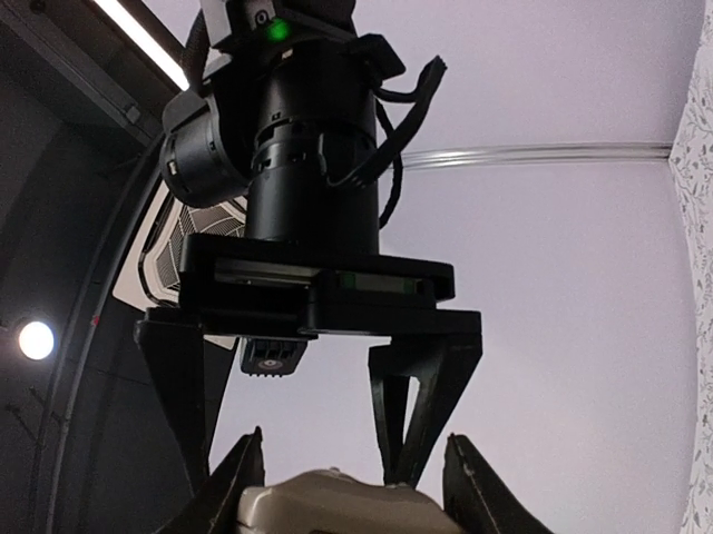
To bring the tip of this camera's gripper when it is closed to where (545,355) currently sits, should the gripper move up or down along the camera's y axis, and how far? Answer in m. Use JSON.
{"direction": "down", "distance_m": 0.107}

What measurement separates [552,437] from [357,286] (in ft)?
1.88

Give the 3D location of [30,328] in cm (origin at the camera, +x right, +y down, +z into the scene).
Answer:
(-133.1, 27.7, 116.1)

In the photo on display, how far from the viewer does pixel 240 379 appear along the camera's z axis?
0.82m

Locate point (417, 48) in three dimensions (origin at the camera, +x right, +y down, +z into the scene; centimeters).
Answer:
(11.2, -37.4, 58.8)

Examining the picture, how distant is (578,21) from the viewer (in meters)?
0.44

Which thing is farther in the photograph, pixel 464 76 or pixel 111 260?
pixel 111 260

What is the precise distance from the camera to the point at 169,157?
0.19 m

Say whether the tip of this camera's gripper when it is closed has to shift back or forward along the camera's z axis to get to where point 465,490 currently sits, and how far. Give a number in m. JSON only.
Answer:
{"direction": "back", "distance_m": 0.020}

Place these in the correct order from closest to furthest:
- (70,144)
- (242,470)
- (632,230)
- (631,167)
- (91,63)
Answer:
(242,470) < (632,230) < (631,167) < (91,63) < (70,144)

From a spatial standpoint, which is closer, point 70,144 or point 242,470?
point 242,470

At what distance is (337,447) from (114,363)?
2.39 meters

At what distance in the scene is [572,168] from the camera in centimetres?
69.6

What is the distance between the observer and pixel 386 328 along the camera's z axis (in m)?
0.12

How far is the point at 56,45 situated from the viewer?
1.48 m

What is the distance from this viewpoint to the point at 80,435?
195.8 centimetres

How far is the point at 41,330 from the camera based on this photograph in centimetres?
121.1

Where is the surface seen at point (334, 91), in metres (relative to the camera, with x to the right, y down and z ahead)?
(-0.008, -0.069, 0.144)

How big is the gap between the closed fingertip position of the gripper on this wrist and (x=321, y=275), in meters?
0.05

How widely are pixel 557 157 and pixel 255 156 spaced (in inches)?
29.92

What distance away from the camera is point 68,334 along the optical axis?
155.9 centimetres

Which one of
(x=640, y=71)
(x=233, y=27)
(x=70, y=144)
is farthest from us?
(x=70, y=144)

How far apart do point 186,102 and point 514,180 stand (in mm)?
715

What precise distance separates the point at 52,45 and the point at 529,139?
243.0cm

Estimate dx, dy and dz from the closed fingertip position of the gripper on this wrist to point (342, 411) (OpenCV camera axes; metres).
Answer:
(-0.021, 0.234, 0.595)

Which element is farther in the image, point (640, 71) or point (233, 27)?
point (640, 71)

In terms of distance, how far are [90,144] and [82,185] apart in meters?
0.31
